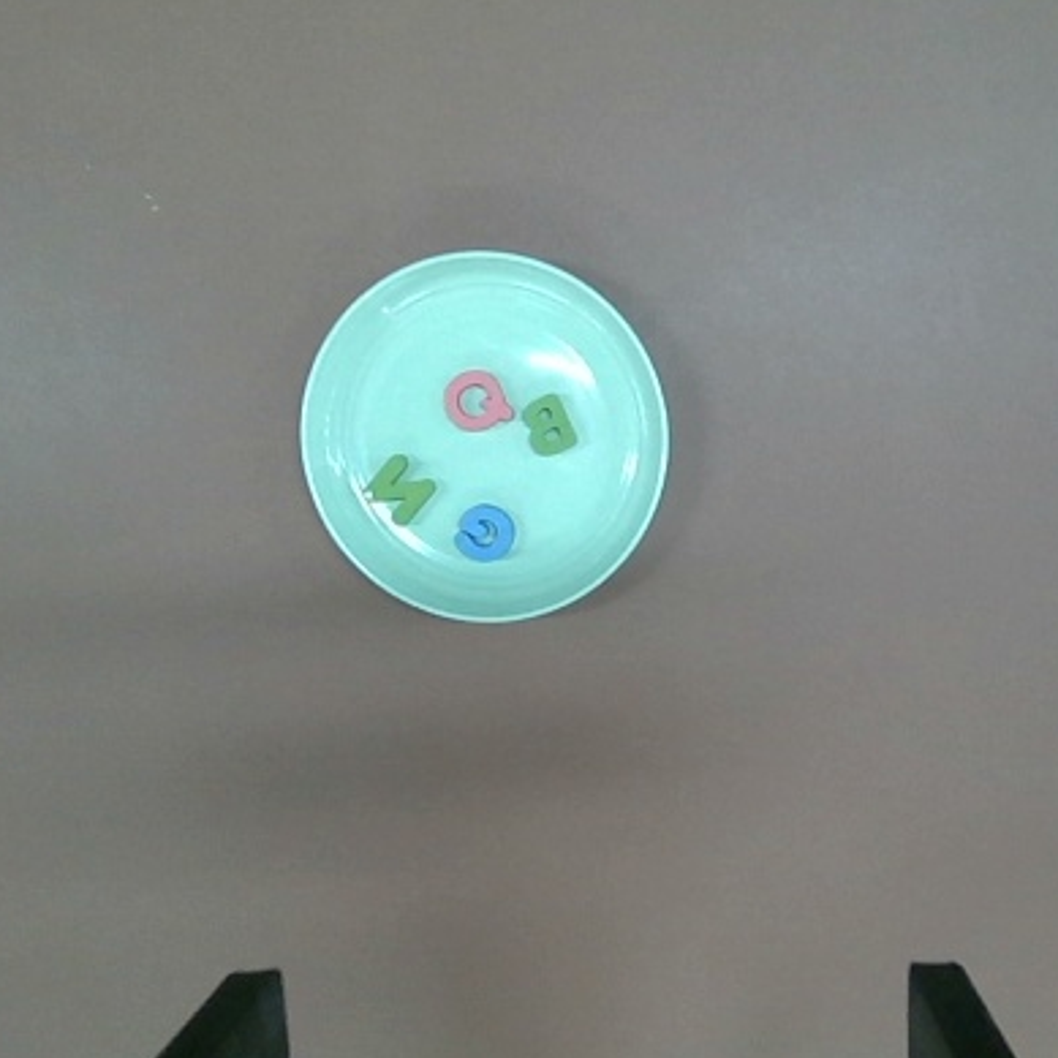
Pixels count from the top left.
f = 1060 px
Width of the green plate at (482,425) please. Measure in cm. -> 19.7 centimetres
